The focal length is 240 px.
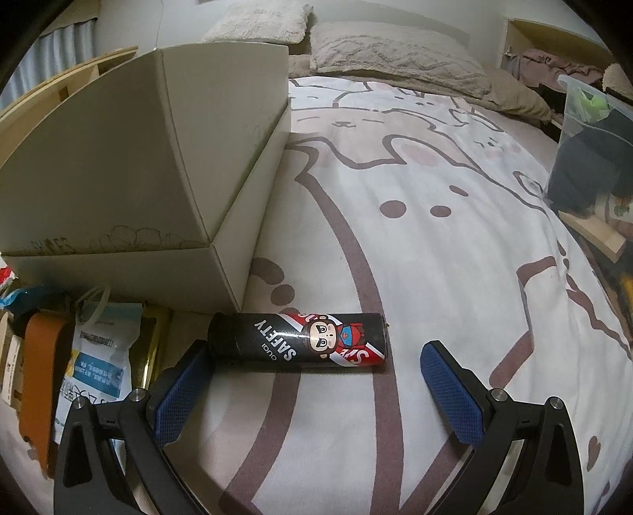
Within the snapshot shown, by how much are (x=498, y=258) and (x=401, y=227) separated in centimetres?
7.6

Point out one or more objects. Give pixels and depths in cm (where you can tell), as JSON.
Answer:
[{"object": "white pouch", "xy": [99, 365]}, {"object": "black lighter", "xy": [301, 343], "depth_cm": 9.8}]

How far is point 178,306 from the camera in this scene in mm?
108

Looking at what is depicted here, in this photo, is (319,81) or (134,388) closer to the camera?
(134,388)

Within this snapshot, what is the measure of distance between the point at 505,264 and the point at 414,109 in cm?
41.9

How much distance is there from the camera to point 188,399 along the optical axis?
0.075 m

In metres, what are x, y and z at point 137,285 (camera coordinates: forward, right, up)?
(0.094, -0.088, -0.006)

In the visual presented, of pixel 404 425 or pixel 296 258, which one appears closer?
pixel 404 425

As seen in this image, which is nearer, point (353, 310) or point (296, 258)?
point (353, 310)

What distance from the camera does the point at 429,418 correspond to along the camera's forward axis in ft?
0.268

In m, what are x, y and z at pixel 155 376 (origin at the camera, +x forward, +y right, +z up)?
(0.089, -0.077, -0.049)

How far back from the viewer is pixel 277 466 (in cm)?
7.1

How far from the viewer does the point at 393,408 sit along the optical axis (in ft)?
0.284

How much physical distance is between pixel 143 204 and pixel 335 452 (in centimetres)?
11.3

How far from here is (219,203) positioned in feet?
0.285

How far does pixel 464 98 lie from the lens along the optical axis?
22.15 inches

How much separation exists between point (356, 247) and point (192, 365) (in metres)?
0.108

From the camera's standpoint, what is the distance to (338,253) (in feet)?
0.460
